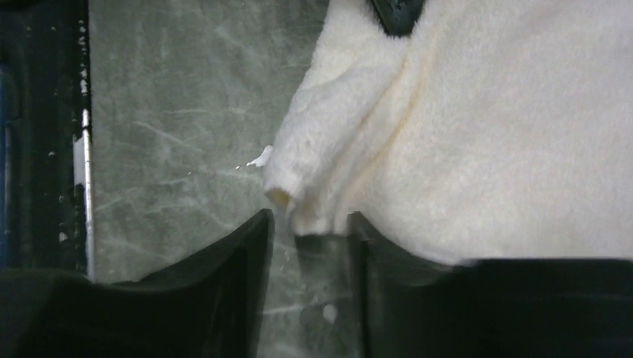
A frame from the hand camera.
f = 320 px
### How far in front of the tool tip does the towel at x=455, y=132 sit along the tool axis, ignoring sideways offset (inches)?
1.0 inches

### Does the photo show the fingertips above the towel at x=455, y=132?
no

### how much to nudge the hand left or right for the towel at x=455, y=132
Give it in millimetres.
right by 65 millimetres

